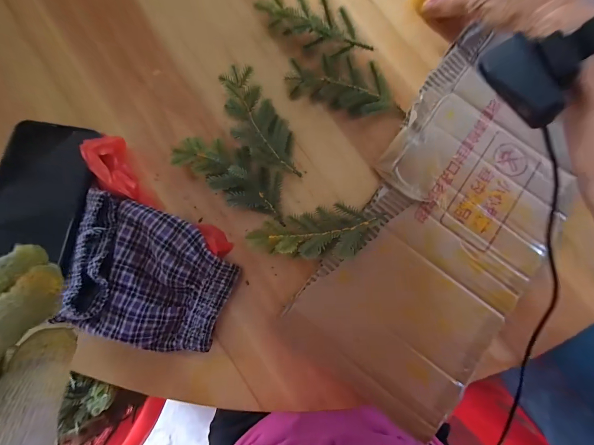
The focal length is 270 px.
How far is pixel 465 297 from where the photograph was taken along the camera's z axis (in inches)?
9.95

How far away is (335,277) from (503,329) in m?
0.17

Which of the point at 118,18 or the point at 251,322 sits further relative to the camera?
the point at 118,18

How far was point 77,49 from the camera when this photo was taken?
289 mm

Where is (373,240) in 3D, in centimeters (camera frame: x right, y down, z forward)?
(7.5, 1.7, 26.4)

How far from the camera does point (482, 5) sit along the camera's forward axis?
0.24 meters

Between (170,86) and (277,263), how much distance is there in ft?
0.72

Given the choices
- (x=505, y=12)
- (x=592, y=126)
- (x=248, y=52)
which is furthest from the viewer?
(x=248, y=52)

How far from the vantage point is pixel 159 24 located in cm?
30.0

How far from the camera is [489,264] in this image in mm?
264

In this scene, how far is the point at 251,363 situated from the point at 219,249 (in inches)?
4.35

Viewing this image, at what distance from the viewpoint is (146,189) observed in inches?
10.43

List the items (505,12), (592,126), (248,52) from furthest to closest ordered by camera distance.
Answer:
(248,52) → (505,12) → (592,126)

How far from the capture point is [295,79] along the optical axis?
0.28 meters

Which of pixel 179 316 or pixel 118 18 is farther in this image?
pixel 118 18

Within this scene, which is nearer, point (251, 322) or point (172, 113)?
point (251, 322)

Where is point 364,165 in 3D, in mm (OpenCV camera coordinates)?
(69, -58, 276)

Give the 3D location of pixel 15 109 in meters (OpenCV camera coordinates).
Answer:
(-0.287, -0.115, 0.276)

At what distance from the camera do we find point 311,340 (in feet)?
0.84

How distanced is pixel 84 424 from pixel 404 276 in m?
0.45

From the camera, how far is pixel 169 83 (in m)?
0.29

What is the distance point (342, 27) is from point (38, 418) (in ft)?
1.26

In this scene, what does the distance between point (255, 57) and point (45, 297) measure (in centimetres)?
28.1
